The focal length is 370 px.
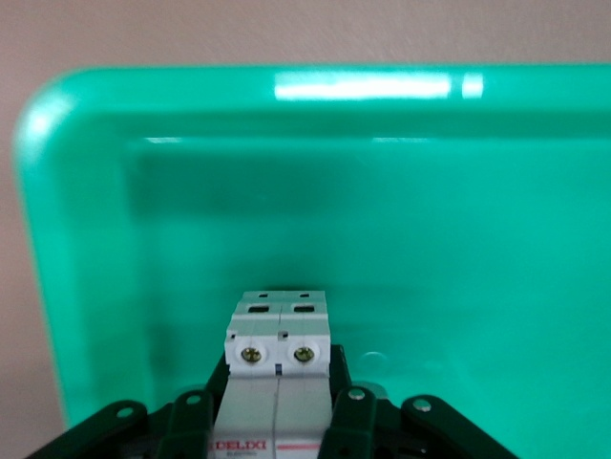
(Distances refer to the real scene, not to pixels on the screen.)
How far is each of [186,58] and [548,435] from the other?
25.6 centimetres

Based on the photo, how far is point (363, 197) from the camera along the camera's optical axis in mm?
162

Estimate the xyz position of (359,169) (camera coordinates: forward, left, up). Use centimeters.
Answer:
(15.9, -2.2, 2.6)

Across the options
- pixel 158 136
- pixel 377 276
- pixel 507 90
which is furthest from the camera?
pixel 377 276

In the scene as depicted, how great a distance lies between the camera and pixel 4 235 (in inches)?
6.80

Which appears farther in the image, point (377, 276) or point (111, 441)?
point (377, 276)

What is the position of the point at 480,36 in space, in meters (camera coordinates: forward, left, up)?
(0.145, -0.068, 0.077)

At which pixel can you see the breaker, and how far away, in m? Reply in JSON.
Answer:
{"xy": [278, 335], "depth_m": 0.134}

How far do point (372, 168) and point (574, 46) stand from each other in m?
0.09

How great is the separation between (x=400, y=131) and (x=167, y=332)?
144 mm

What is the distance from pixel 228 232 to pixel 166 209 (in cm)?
2.9

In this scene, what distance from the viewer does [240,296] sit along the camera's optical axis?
17.7 centimetres

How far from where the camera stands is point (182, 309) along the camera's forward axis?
179 millimetres

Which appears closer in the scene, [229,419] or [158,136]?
[229,419]

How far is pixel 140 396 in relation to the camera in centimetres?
18.6

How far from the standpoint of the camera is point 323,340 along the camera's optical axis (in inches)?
5.15

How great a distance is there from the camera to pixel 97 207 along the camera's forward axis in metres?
0.15

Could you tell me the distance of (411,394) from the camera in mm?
190
